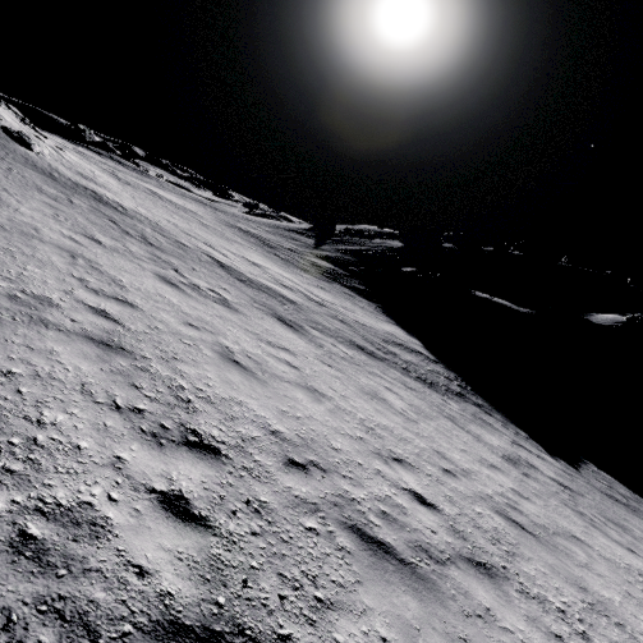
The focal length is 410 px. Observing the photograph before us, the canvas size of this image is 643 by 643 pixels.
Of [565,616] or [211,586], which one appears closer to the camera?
[211,586]

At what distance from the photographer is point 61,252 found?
8.14 meters

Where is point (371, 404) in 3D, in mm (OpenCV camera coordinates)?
(1148, 1978, 9762)

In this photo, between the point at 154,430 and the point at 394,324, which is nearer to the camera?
the point at 154,430

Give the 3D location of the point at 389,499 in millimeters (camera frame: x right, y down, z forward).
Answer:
(948, 2542, 5877)

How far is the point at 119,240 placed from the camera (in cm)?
1179

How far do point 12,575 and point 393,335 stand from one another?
71.2 feet

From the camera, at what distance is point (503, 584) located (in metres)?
5.40

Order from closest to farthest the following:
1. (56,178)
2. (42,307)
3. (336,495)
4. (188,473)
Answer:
(188,473) < (336,495) < (42,307) < (56,178)

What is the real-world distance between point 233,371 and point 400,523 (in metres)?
3.60

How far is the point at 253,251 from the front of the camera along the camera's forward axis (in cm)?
2936

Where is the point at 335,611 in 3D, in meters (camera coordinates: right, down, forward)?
(0.11, 2.49, 3.48)

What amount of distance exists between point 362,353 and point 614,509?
8.71 metres

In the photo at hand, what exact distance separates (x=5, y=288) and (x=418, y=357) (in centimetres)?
1815

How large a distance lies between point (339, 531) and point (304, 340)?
8109 mm

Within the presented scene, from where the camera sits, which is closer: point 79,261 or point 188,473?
point 188,473

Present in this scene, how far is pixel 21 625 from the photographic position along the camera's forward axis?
2.14 metres

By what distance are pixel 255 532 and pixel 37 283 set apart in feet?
17.4

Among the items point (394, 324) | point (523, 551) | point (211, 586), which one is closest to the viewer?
point (211, 586)

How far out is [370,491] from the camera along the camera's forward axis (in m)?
5.78

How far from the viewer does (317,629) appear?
10.5 feet

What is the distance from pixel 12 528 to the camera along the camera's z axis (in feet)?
8.47

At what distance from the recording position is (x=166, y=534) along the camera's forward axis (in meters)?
3.23
